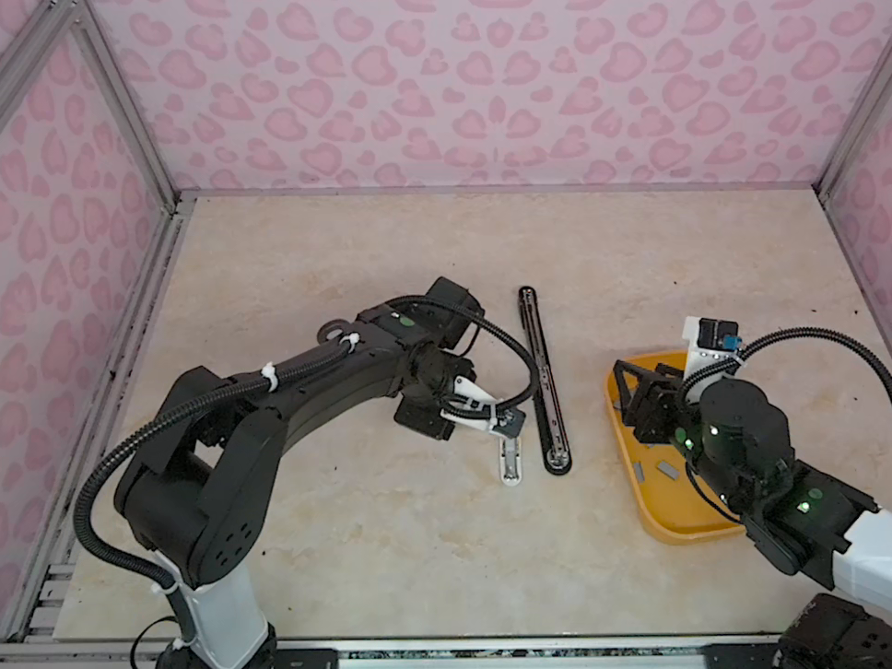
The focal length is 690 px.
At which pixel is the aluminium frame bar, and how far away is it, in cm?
(51, 8), 91.1 cm
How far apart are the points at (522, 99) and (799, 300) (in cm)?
54.4
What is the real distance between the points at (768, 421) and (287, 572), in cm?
58.3
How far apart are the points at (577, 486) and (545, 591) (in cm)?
13.7
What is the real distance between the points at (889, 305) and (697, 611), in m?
0.62
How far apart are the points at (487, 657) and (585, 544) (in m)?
0.17
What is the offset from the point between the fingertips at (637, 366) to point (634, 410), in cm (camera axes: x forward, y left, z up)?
-8.2, 2.4, -3.3
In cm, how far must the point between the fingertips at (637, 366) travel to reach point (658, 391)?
11.0
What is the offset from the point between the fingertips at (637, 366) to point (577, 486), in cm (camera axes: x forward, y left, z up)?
8.9, 5.6, -17.1
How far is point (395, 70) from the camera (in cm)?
108.9
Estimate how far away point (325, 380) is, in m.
0.56
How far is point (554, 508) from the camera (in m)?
0.88
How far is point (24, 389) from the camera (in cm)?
89.1
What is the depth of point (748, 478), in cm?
60.0
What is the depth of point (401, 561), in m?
0.84
